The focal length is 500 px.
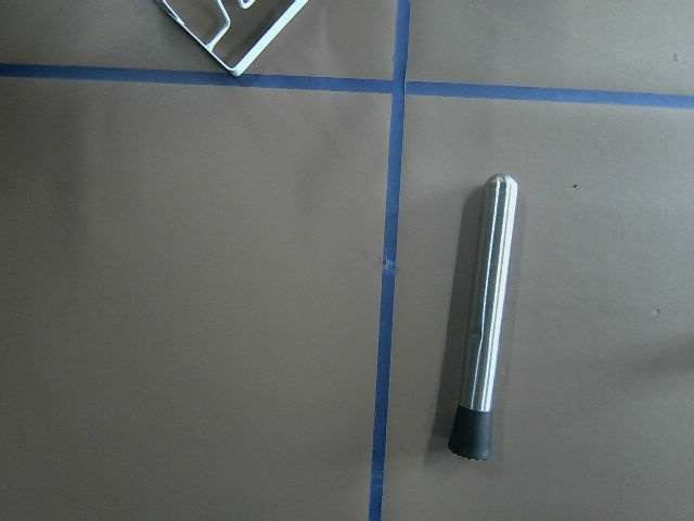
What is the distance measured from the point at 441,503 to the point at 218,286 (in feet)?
0.788

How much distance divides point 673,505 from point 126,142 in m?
0.504

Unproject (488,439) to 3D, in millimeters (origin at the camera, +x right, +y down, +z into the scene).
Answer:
(103, 128, 368)

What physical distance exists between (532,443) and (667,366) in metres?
0.118

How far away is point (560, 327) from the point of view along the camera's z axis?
383 millimetres

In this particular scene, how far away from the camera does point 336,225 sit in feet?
1.249

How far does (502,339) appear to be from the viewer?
15.14 inches

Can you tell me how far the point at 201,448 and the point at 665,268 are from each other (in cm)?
37.9

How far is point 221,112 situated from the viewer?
1.236 feet

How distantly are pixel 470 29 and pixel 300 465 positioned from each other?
35.2 centimetres

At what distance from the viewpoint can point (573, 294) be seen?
38.2 centimetres

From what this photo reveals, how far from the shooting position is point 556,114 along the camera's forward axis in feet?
1.232

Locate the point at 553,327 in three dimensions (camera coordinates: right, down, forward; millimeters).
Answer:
(157, 48, 383)

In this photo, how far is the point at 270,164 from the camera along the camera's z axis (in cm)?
37.9

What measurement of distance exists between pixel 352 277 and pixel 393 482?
16.2cm

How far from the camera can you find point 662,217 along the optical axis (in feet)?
1.242

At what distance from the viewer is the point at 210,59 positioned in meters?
0.374

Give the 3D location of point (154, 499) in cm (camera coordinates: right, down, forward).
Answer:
(-15.0, 18.3, 39.0)
